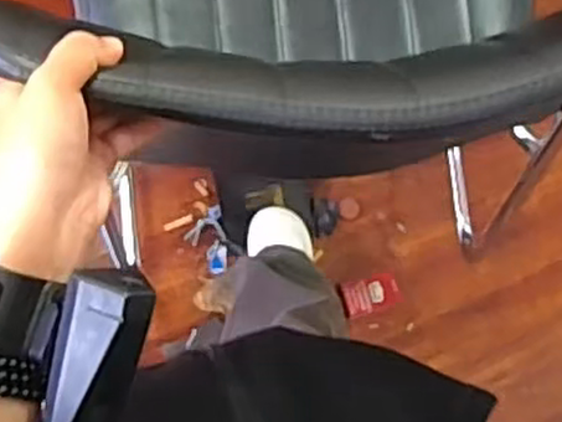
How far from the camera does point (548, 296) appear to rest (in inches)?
54.76

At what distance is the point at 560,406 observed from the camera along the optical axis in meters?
1.405

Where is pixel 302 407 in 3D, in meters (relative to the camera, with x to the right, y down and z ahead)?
(0.012, 0.115, 0.513)

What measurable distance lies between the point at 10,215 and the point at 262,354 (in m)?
0.259

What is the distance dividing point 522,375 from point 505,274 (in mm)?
165

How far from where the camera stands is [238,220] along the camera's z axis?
132.3 cm

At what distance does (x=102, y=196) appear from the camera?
15.78 inches

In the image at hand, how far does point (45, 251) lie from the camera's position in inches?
14.64

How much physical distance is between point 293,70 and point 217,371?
0.219 metres

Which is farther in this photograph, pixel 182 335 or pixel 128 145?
pixel 182 335

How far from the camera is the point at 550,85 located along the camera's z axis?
418 mm

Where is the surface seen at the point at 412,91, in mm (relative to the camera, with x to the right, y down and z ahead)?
(63, -57, 423)

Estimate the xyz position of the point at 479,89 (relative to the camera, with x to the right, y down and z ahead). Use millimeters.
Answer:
(93, -57, 418)

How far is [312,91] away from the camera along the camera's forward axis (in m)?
0.420

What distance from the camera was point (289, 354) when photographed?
594 mm

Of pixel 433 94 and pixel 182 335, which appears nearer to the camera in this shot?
pixel 433 94

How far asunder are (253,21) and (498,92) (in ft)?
1.395

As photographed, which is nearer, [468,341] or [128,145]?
[128,145]

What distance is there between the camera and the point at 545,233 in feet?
4.563

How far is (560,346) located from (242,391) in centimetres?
98.2

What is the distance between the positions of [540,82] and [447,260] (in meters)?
1.000
